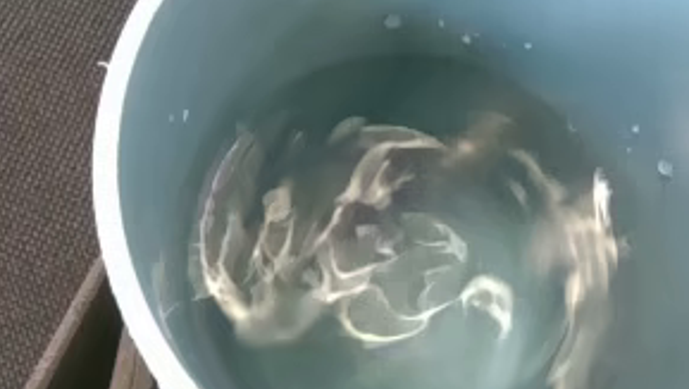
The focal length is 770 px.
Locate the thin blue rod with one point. not in this picture
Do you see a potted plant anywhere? no
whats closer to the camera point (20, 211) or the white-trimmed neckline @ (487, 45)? not in this picture
At which pixel can you see the teal cup, and how far away, in cm? (458, 177), 14 cm
